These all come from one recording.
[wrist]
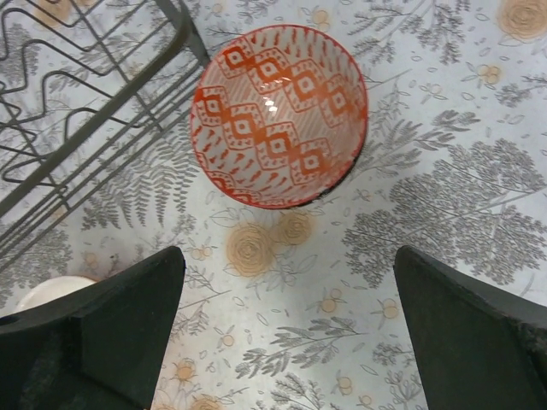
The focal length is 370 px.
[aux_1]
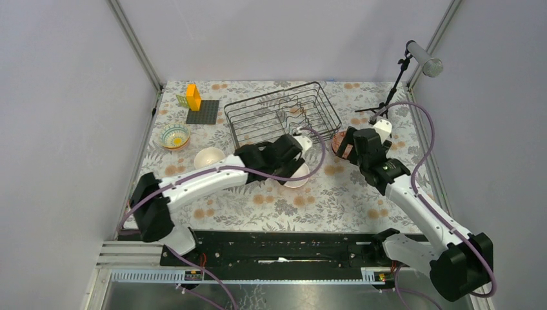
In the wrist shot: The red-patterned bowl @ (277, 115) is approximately 11.8 centimeters in width.
